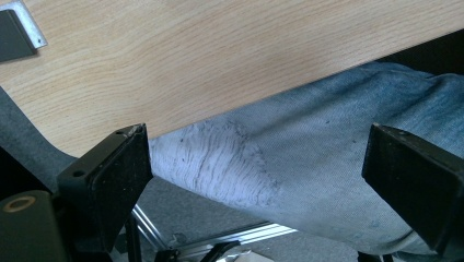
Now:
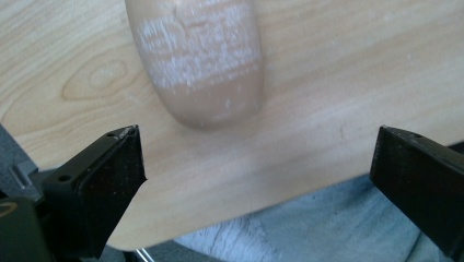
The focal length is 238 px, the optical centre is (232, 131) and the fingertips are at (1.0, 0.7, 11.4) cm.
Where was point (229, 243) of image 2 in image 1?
[218, 174]
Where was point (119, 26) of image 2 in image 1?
out of view
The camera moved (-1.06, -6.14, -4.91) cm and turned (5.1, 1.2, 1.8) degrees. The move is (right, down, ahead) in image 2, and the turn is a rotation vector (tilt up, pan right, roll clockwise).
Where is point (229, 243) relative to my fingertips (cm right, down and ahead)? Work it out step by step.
Match in image 1: (218, 174)
Lens distortion: small
With the camera's turn undone = (218, 174) rotated by (-5.1, -1.2, -1.8) degrees = (214, 197)
Shift in y = 197 - 243 = -46 px
Pixels from centre = 197 - 131 = 66 px
Depth = (focal length · move down - pixels from centre · move ahead) / shift = (238 · (-6.14) - 66 · (-4.91)) / (-46) = (-1461.32 - (-324.06)) / (-46) = -1137.26 / (-46) = 24.7 cm
Right of the camera = (x - centre x) · depth / focal length = (229 - 232) · 24.7 / 238 = -0.3 cm
Down from the camera = (y - centre y) · depth / focal length = (243 - 131) · 24.7 / 238 = 11.6 cm
Offset = (right, down, depth) - fingertips = (-0.3, 11.6, 24.7) - (1.0, 0.7, 11.4) = (-1.3, 10.9, 13.3) cm
If I closed now, would that point be between the fingertips? no
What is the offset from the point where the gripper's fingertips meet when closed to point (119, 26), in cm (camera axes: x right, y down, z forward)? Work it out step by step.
Match in image 1: out of view, so can't triangulate
Estimated depth ≈ 12.4 cm
Right of the camera = (x - centre x) · depth / focal length = (119 - 232) · 12.4 / 238 = -5.9 cm
Down from the camera = (y - centre y) · depth / focal length = (26 - 131) · 12.4 / 238 = -5.5 cm
Offset = (right, down, depth) - fingertips = (-5.9, -5.5, 12.4) - (1.0, 0.7, 11.4) = (-6.9, -6.2, 1.0) cm
If I closed now, would that point be between the fingertips? no
